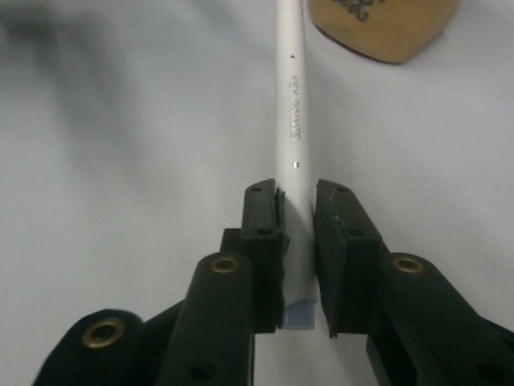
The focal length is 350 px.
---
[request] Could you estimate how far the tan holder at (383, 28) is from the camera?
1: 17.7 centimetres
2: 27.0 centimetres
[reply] 1
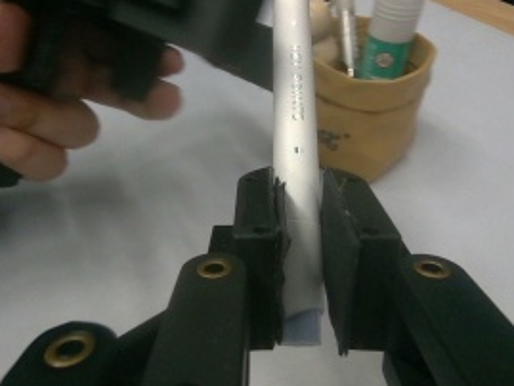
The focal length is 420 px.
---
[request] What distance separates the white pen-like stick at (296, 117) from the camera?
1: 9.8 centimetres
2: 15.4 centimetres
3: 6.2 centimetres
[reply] 1
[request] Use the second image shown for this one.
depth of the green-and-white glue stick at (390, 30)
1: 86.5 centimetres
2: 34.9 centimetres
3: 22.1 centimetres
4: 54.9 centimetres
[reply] 3
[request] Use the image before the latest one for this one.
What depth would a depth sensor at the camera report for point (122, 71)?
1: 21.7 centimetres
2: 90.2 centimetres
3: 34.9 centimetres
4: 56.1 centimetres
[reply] 1
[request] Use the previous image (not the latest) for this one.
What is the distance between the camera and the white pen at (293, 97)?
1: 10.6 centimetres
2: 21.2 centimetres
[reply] 1
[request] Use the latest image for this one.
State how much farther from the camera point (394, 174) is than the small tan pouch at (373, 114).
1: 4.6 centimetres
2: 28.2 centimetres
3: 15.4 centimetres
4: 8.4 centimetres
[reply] 1
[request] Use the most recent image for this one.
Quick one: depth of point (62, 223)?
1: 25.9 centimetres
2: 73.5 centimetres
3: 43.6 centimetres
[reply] 1
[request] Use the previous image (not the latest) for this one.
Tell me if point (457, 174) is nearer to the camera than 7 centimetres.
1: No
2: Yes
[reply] 1
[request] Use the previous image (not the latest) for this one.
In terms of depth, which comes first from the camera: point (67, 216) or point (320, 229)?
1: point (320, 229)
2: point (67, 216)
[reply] 1
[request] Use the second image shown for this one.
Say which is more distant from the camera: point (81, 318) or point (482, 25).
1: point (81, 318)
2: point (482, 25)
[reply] 2
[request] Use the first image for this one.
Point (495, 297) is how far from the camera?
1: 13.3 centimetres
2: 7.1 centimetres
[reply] 1
